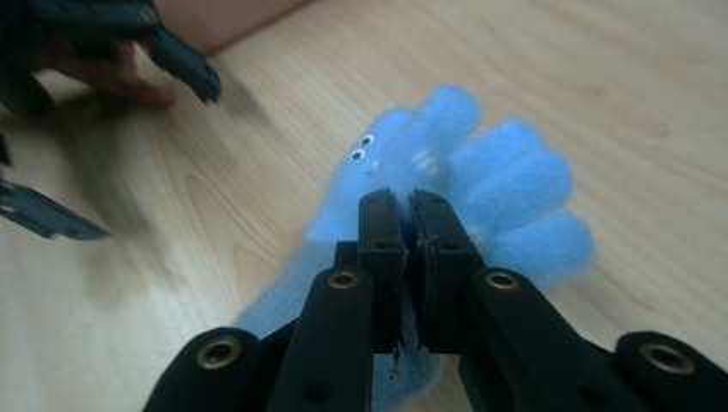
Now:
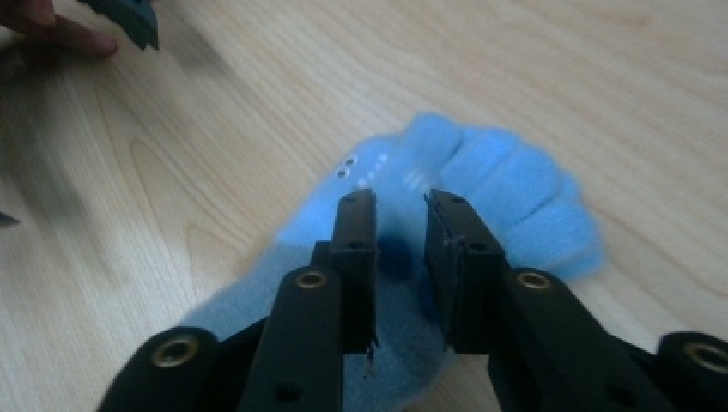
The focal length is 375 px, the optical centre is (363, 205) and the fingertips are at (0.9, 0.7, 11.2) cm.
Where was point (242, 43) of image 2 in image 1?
[277, 99]
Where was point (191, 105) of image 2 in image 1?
[236, 149]
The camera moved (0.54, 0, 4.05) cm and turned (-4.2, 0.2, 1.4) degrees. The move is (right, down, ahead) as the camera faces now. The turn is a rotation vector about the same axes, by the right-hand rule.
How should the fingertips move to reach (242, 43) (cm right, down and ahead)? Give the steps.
Same point in image 1: (277, 99)
Lens distortion: small
With the camera's turn undone = (277, 99) rotated by (4.2, -0.2, -1.4) degrees = (271, 71)
Shift in x = 271 - 242 = 29 px
Pixels from centre = 271 - 363 = -92 px
Depth = (focal length × move right - pixels from centre × move ahead) / shift = (375 × 0.54 - (-92) × 4.05) / 29 = (202.5 - (-372.6)) / 29 = 575.1 / 29 = 19.8 cm
Right of the camera = (x - centre x) × depth / focal length = (242 - 363) × 19.8 / 375 = -6.4 cm
Down from the camera = (y - centre y) × depth / focal length = (43 - 205) × 19.8 / 375 = -8.6 cm
From the fingertips = (right, down, depth) - fingertips = (-6.4, -8.6, 19.8) - (0.9, 0.7, 11.2) = (-7.3, -9.3, 8.6) cm
Would closing now pinch that exact spot? no
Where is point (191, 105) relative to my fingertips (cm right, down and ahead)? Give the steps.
Same point in image 1: (236, 149)
Lens distortion: small
With the camera's turn undone = (236, 149) rotated by (4.2, -0.2, -1.4) degrees = (231, 124)
Shift in x = 231 - 191 = 40 px
Pixels from centre = 231 - 363 = -132 px
Depth = (focal length × move right - pixels from centre × move ahead) / shift = (375 × 0.54 - (-132) × 4.05) / 40 = (202.5 - (-534.6)) / 40 = 737.1 / 40 = 18.4 cm
Right of the camera = (x - centre x) × depth / focal length = (191 - 363) × 18.4 / 375 = -8.4 cm
Down from the camera = (y - centre y) × depth / focal length = (105 - 205) × 18.4 / 375 = -4.9 cm
From the fingertips = (right, down, depth) - fingertips = (-8.4, -4.9, 18.4) - (0.9, 0.7, 11.2) = (-9.3, -5.6, 7.2) cm
Would closing now pinch that exact spot? no
